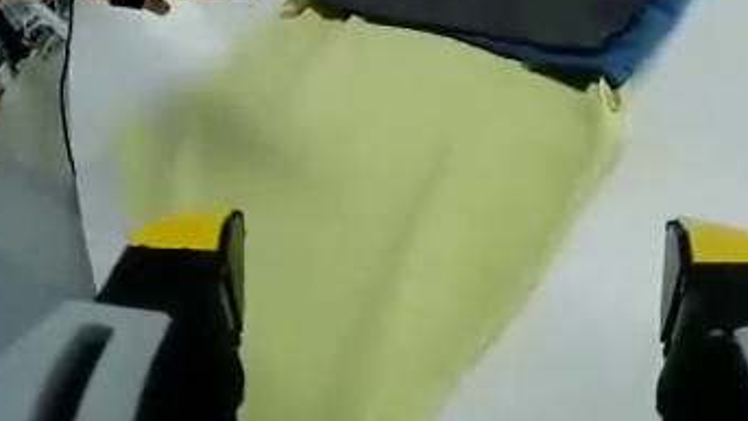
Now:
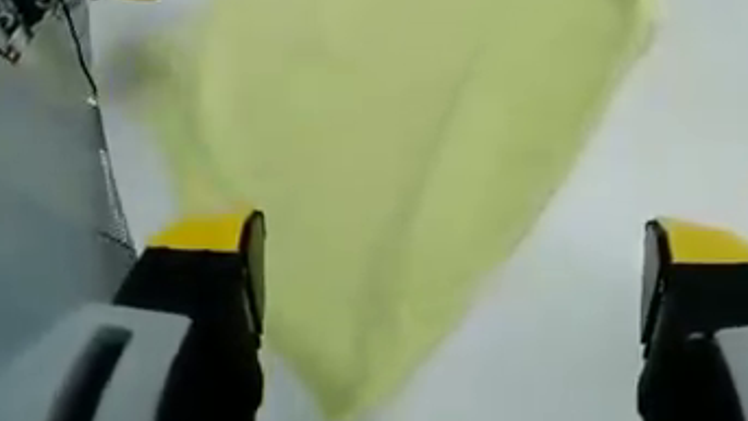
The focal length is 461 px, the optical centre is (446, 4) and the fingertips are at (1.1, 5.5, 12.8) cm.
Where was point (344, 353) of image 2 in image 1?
out of view
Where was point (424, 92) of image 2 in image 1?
[386, 210]
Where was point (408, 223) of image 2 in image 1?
[372, 337]
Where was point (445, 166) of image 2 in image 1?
[406, 288]
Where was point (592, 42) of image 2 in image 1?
[556, 161]
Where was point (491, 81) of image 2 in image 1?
[453, 203]
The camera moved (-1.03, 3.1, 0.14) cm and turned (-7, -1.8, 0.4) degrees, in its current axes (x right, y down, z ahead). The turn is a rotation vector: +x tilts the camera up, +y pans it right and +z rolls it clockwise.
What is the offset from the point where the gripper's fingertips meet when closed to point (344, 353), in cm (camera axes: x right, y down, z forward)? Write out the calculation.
Match in image 1: out of view, so can't triangulate
Estimated depth ~ 12.0 cm
Right of the camera ~ -3.4 cm
Down from the camera ~ 11.8 cm
Offset = (right, down, depth) - fingertips = (-3.4, 11.8, 12.0) - (1.1, 5.5, 12.8) = (-4.5, 6.3, -0.8) cm
Between the fingers? no
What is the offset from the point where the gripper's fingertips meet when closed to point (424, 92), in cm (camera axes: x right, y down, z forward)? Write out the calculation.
Match in image 1: (386, 210)
Lens distortion: too large to triangulate
Estimated depth ~ 21.2 cm
Right of the camera = (x - centre x) * depth / focal length = (424 - 446) * 21.2 / 461 = -1.0 cm
Down from the camera = (y - centre y) * depth / focal length = (92 - 4) * 21.2 / 461 = 4.0 cm
Offset = (right, down, depth) - fingertips = (-1.0, 4.0, 21.2) - (1.1, 5.5, 12.8) = (-2.1, -1.5, 8.4) cm
Between the fingers? no
